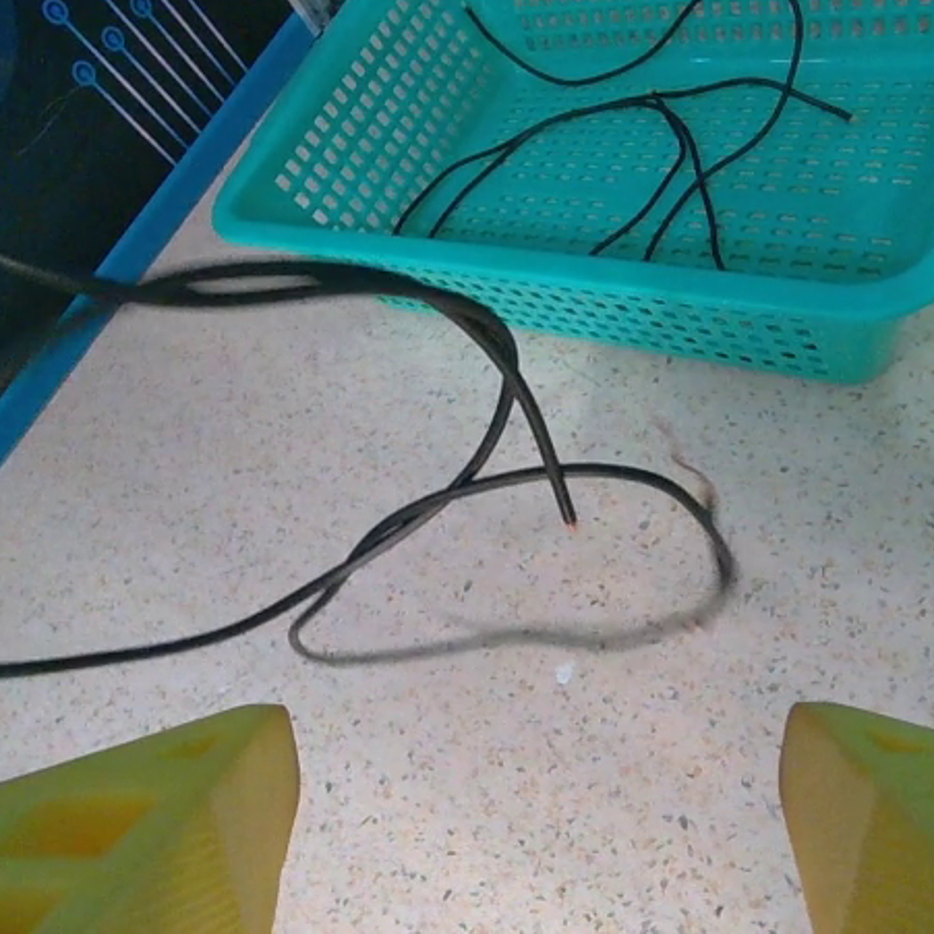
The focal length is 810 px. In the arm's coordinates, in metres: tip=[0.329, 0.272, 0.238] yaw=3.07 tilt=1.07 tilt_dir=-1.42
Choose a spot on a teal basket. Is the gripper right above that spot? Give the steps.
Teal basket: pixel (585, 282)
Spot straight below the gripper: (790, 883)
Gap right in the picture ≈ -0.025 m
Gap up in the picture ≈ 0.181 m
Picture right, in the arm's axes = (cos(yaw), sin(yaw)) = (cos(3.07), sin(3.07)) = (-0.997, 0.072)
Picture up, in the arm's axes = (-sin(yaw), cos(yaw)) = (-0.072, -0.997)
Move = gap right × picture right + gap up × picture up = -0.025 × (-0.997, 0.072) + 0.181 × (-0.072, -0.997) = (0.012, -0.182) m
New position = tip + move = (0.329, 0.272) + (0.012, -0.182) = (0.341, 0.090) m
Distance to move = √(0.012² + (-0.182)²) = 0.182 m
Lined up (within 0.02 m)? 0.182 ≥ 0.02, so no
